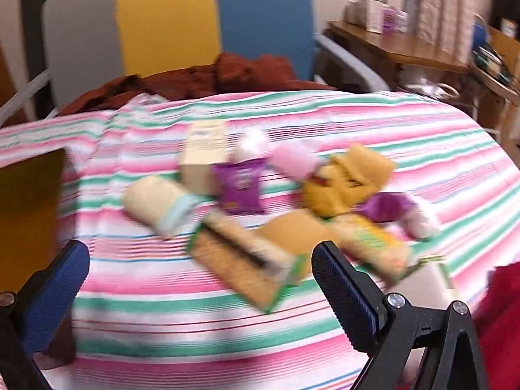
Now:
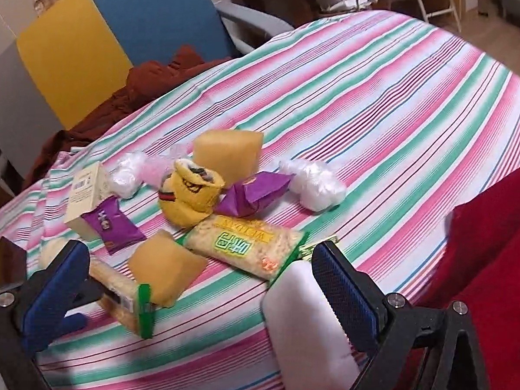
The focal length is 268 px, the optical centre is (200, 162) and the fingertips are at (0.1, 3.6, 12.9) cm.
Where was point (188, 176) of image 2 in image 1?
[353, 171]
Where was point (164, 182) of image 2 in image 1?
[323, 168]
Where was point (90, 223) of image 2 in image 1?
[219, 176]
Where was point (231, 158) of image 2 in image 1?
[375, 172]
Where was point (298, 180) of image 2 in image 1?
[413, 209]
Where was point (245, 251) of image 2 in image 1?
[381, 248]
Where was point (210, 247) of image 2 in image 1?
[351, 238]
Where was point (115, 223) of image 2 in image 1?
[254, 186]
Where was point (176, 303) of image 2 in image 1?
[305, 282]
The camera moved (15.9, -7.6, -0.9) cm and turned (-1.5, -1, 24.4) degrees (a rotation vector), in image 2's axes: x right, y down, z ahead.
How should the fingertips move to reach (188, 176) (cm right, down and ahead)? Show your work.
Match in image 1: (353, 171)
Lens distortion: too large to triangulate
Depth by eye ~ 25.2 cm
Right of the camera = (x - centre x) * depth / focal length = (188 - 200) * 25.2 / 268 = -1.1 cm
Down from the camera = (y - centre y) * depth / focal length = (176 - 162) * 25.2 / 268 = 1.3 cm
From the fingertips = (right, down, depth) - fingertips = (-1.1, 1.3, 25.2) - (0.1, 3.6, 12.9) = (-1.2, -2.3, 12.3) cm
Between the fingers? no
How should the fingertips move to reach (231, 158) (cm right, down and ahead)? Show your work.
Match in image 1: (375, 172)
Lens distortion: too large to triangulate
Depth by eye ~ 26.8 cm
Right of the camera = (x - centre x) * depth / focal length = (231 - 200) * 26.8 / 268 = 3.1 cm
Down from the camera = (y - centre y) * depth / focal length = (158 - 162) * 26.8 / 268 = -0.4 cm
From the fingertips = (right, down, depth) - fingertips = (3.1, -0.4, 26.8) - (0.1, 3.6, 12.9) = (3.0, -4.0, 13.9) cm
Between the fingers? no
